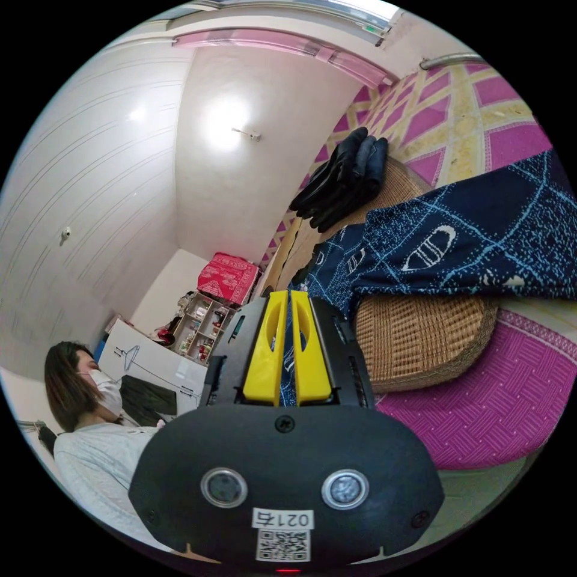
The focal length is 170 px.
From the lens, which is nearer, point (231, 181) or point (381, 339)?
point (381, 339)

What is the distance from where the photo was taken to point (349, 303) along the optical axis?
293mm

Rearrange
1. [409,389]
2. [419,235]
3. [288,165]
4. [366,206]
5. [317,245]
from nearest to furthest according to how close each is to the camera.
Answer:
[409,389], [419,235], [366,206], [317,245], [288,165]

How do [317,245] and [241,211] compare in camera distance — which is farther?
[241,211]

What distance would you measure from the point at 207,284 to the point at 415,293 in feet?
10.695

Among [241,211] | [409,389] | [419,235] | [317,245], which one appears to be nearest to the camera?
[409,389]

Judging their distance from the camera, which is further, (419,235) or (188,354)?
(188,354)

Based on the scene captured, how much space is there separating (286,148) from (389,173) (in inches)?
75.12

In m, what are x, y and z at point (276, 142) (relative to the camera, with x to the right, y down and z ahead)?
(-0.170, -1.796, 1.545)

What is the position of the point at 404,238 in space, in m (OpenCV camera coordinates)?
(0.184, -0.088, 0.230)

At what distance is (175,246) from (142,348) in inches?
94.39

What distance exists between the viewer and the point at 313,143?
1.487 m

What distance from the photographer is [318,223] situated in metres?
0.573

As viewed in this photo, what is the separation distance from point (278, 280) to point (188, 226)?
2926 millimetres

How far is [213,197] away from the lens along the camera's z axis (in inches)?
91.19

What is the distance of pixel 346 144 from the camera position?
36.1 centimetres

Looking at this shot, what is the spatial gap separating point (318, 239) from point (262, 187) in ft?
6.424

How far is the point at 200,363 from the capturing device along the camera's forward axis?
2.366m

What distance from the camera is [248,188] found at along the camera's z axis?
212.4 cm

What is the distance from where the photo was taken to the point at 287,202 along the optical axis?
219.2cm

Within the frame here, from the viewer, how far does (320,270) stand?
1.630 feet

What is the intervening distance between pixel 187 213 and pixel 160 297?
174.1cm

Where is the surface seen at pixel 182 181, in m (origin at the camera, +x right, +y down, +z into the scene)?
(-1.777, -1.845, 2.100)
